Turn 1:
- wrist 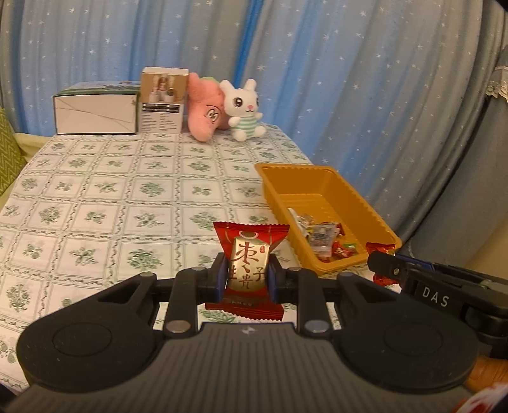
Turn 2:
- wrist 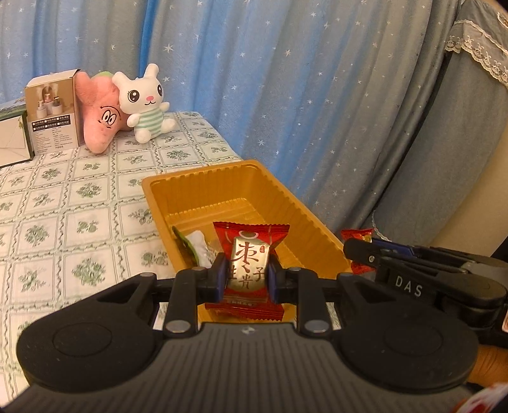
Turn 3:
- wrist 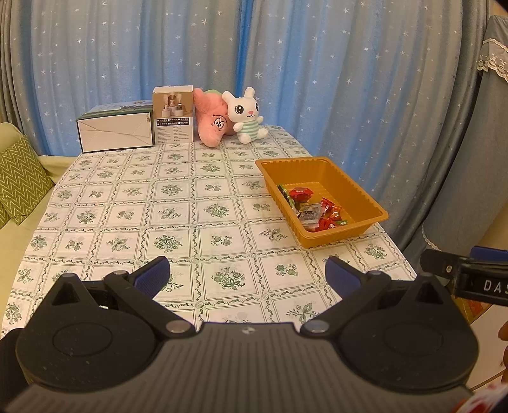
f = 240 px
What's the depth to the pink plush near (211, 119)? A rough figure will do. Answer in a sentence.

Its depth is about 767 millimetres.

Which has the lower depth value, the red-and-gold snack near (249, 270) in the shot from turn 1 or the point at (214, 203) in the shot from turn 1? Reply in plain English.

Going with the red-and-gold snack near (249, 270) in the shot from turn 1.

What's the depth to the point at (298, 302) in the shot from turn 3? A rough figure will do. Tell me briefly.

Maybe 347 millimetres.

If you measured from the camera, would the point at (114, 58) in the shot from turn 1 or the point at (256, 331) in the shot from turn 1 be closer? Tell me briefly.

Closer: the point at (256, 331) in the shot from turn 1

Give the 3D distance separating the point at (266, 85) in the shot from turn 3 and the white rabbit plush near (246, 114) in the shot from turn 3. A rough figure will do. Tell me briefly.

Roughly 255 millimetres in a straight line.

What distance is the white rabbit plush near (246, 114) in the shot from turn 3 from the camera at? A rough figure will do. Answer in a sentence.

I'd say 754 millimetres.

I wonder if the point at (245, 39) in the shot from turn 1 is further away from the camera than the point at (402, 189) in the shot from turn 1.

No.

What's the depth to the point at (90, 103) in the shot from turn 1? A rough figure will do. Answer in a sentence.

I'd say 521 millimetres.

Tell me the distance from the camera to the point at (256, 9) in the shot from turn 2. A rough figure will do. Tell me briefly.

Depth: 605 millimetres.

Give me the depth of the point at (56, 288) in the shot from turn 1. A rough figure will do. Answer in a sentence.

The depth is 236 millimetres.

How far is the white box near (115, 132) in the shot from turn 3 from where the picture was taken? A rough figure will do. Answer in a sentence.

It's about 680 millimetres away.

